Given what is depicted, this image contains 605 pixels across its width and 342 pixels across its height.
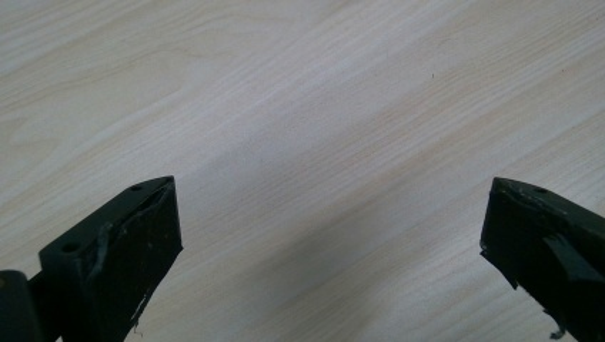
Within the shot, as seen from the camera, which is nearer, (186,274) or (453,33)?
(186,274)

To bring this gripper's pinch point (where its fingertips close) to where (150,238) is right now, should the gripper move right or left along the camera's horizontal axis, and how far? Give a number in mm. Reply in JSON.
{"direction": "left", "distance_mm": 47}

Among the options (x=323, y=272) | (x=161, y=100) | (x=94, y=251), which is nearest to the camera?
(x=94, y=251)

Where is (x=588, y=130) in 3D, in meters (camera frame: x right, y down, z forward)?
(0.146, -0.021, 0.157)

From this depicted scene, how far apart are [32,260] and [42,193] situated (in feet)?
0.111

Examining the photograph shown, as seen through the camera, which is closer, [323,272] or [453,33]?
[323,272]

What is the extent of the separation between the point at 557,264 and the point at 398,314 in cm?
9.0

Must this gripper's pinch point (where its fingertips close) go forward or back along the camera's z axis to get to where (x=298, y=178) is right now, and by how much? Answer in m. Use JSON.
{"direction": "forward", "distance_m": 0.044}

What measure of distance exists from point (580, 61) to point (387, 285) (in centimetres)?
15.8

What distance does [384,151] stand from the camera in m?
0.159

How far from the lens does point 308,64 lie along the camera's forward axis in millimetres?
170

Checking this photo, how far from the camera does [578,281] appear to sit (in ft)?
0.204

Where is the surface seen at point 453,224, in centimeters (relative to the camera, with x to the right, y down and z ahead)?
(7.3, 2.6, 15.0)

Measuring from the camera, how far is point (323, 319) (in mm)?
143

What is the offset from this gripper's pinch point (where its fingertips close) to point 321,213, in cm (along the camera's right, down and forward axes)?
(0.0, 1.3, 4.0)

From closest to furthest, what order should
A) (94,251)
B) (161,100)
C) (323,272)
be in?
(94,251) → (323,272) → (161,100)

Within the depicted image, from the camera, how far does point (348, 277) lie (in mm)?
147

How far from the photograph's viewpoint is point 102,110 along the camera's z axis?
169 mm

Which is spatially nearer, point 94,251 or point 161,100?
point 94,251

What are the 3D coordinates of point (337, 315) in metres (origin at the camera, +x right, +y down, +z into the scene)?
(0.016, 0.067, 0.143)

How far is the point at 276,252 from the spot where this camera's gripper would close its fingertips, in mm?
54

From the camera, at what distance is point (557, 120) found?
15.9 centimetres

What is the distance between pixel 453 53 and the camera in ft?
0.554

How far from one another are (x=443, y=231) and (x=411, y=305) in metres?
0.038

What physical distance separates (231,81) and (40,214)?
0.395ft

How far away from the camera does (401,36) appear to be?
172 millimetres

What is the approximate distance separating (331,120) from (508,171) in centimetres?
9.3
